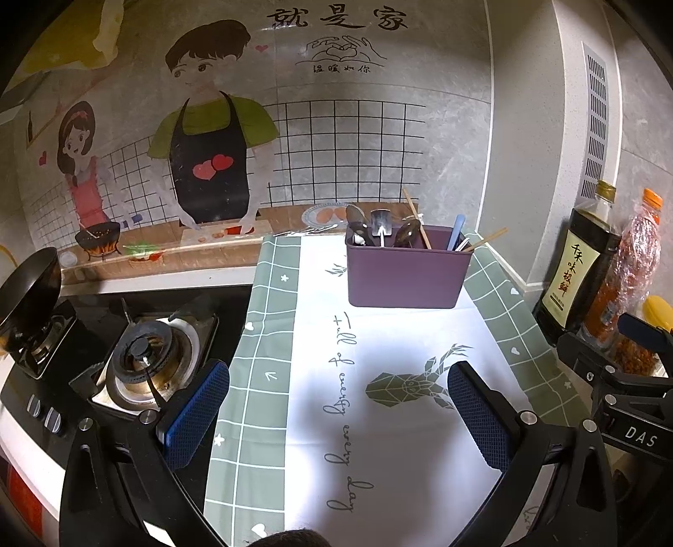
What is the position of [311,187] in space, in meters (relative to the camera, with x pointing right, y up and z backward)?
(-0.048, 0.176, -0.442)

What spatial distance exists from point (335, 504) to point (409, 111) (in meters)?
0.553

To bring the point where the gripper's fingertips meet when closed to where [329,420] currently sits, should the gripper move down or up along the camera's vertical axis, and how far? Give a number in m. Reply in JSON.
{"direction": "down", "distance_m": 0.113}

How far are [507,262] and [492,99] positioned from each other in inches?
12.77

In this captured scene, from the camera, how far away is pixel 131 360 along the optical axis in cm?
27.5

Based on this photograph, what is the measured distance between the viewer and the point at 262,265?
0.438m

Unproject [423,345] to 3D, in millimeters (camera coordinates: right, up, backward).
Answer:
(118, -83, -337)

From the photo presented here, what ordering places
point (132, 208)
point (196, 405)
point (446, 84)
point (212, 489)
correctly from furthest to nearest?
point (132, 208)
point (446, 84)
point (212, 489)
point (196, 405)

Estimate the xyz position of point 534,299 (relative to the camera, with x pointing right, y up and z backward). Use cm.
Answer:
(33.9, -2.5, -35.0)

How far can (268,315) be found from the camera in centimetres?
38.7

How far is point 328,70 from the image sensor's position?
12.48 inches

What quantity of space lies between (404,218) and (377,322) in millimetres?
226

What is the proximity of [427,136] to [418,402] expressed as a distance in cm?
42.7

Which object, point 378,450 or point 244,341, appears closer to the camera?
point 378,450

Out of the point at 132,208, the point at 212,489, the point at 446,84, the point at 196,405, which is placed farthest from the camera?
the point at 132,208

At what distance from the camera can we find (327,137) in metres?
0.390

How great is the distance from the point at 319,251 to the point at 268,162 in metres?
0.189

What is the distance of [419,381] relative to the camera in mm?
290

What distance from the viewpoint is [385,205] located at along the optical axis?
0.469 meters

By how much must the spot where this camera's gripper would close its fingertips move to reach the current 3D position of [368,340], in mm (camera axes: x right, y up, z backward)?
(43, -42, -219)

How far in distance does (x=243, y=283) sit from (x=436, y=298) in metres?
0.343

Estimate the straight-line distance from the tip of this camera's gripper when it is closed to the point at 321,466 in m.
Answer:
0.165

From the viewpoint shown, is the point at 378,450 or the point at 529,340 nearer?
the point at 378,450

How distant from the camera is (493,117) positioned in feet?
1.165

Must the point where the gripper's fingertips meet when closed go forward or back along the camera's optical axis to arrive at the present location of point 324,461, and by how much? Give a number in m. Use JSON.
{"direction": "forward", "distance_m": 0.083}

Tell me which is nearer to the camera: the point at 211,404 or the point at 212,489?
the point at 211,404

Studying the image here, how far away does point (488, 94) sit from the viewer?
1.080ft
